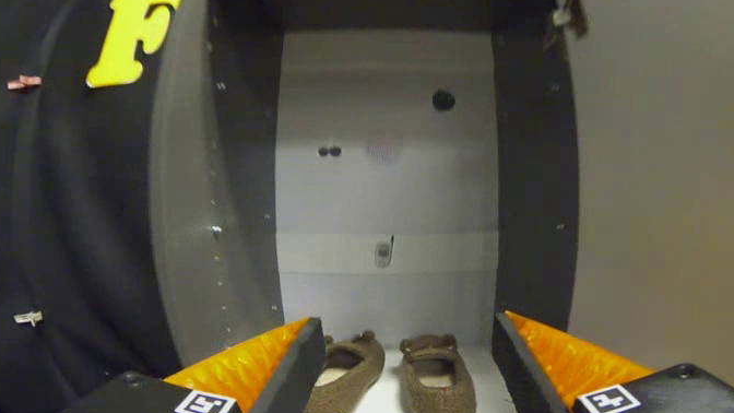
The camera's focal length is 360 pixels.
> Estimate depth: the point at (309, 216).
Around 0.579 m.
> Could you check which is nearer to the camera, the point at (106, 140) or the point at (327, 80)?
The point at (327, 80) is closest.
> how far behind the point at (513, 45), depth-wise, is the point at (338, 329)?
It's 0.159 m deeper.
